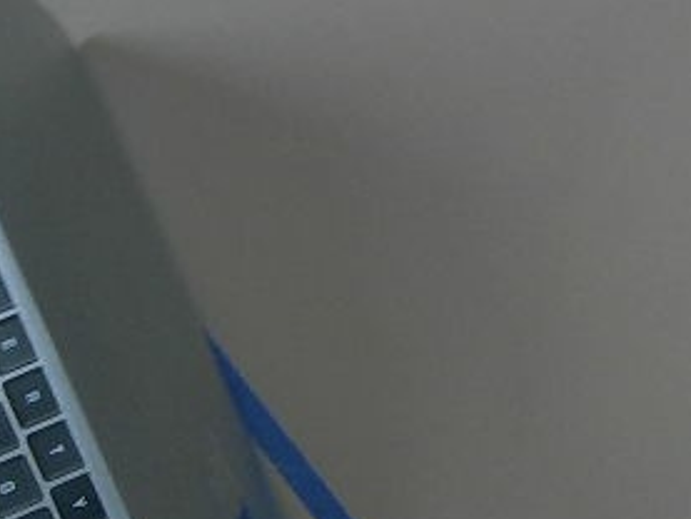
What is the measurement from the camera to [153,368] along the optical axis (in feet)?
0.93

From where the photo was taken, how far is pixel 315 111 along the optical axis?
1.324 ft

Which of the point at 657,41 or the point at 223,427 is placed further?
the point at 657,41

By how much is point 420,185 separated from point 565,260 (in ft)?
0.19

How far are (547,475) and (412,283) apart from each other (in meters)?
0.08

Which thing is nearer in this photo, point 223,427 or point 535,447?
point 223,427

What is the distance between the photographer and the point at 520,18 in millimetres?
404

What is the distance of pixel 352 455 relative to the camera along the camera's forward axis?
402 mm

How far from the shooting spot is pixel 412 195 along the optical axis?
40.3 centimetres

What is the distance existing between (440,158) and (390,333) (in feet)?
0.21

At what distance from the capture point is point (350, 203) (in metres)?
0.40

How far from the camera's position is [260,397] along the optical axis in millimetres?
401

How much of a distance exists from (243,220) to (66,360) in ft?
0.66

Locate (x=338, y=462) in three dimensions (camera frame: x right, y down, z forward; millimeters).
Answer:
(-2, 70, 402)

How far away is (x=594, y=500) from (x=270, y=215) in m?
0.15

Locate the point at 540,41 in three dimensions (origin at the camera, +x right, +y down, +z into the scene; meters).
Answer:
(0.069, -0.077, 0.404)

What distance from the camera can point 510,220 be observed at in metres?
0.40

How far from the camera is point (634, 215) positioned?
403 millimetres

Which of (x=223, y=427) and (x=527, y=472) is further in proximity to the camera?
(x=527, y=472)

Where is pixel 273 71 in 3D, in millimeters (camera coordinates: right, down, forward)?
(-25, -65, 403)
